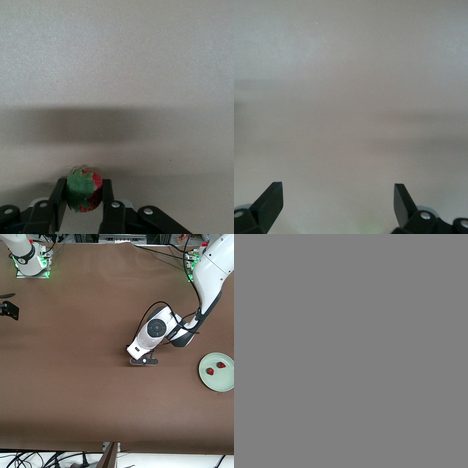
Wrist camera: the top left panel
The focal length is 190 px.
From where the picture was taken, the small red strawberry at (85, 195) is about 0.138 metres away.
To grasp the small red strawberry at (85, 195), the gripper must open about 0.027 metres.
